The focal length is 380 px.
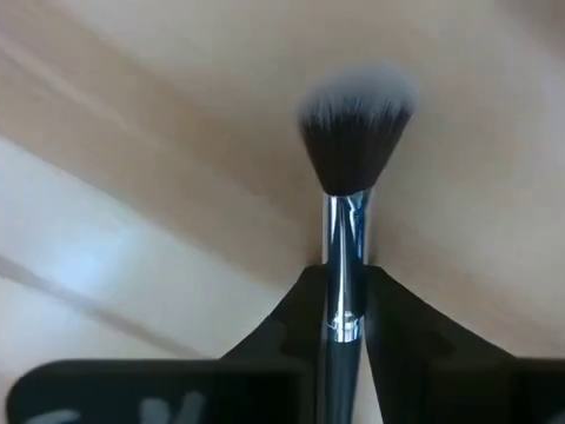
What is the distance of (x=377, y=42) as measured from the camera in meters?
0.084

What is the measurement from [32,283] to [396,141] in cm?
11.9

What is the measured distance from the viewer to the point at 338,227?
10.2 cm

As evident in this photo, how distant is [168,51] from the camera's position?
0.089 metres

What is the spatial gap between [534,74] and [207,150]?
3.17 inches

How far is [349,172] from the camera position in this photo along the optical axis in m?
0.098

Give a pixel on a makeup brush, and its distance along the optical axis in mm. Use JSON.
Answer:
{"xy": [350, 140], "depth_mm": 95}

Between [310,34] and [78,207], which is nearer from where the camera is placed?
[310,34]

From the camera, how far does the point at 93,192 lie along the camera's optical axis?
0.108 m

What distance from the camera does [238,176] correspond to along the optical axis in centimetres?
10.2

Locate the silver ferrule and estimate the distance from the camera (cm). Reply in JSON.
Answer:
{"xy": [340, 309], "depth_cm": 10.4}

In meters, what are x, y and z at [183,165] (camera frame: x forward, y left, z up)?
(0.102, 0.026, 0.012)

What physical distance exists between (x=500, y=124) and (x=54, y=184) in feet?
0.386

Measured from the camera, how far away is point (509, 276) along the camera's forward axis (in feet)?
0.360

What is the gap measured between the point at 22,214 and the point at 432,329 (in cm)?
11.3

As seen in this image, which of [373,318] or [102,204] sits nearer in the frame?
[373,318]

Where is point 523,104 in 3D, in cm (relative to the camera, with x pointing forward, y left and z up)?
(8.7, -5.7, 2.6)

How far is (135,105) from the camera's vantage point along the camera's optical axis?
96 millimetres
